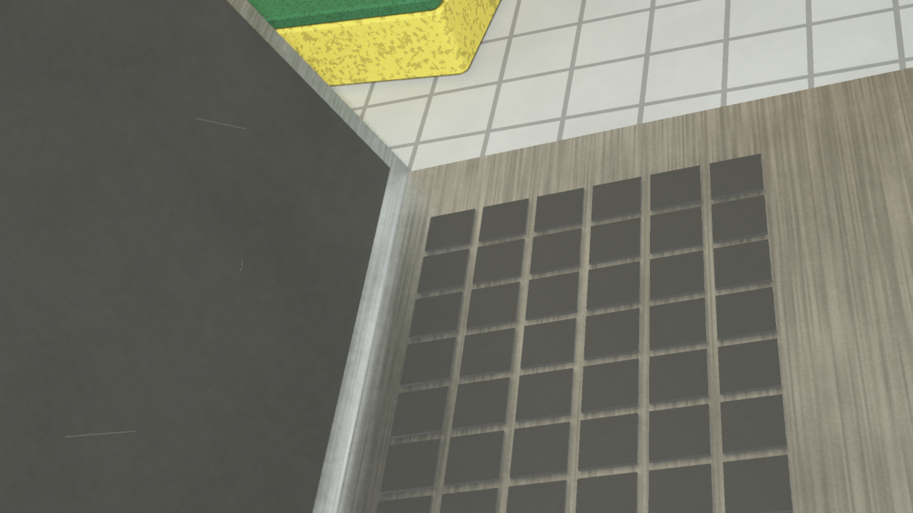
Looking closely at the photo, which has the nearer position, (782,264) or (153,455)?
(153,455)

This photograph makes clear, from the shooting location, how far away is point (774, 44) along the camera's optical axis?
44.1 cm

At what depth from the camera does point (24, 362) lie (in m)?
0.277

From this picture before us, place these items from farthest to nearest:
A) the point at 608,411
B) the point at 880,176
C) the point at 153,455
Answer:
the point at 880,176 → the point at 608,411 → the point at 153,455

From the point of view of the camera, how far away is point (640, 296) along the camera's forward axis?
362mm

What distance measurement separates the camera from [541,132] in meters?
0.454

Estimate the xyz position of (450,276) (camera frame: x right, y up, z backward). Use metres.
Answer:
(-0.002, -0.006, -0.396)

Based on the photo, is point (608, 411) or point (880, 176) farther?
point (880, 176)

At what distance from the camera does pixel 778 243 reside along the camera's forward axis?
0.357 metres

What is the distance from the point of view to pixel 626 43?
18.63 inches

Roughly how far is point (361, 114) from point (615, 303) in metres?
0.181

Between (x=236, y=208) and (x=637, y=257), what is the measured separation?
0.120 metres

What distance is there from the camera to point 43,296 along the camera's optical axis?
0.947 feet

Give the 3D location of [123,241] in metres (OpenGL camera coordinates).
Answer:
(-0.085, 0.004, -0.316)

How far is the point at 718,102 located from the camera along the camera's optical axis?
1.410 feet

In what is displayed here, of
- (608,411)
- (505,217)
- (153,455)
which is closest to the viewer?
(153,455)

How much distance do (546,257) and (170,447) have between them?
13.6cm

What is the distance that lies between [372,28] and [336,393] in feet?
0.603

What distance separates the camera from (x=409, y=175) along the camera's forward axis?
1.454ft

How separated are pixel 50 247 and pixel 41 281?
10 mm

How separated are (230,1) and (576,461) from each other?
0.602 ft

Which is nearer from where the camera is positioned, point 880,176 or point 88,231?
point 88,231

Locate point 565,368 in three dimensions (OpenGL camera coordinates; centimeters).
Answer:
(3.1, -3.2, -35.3)
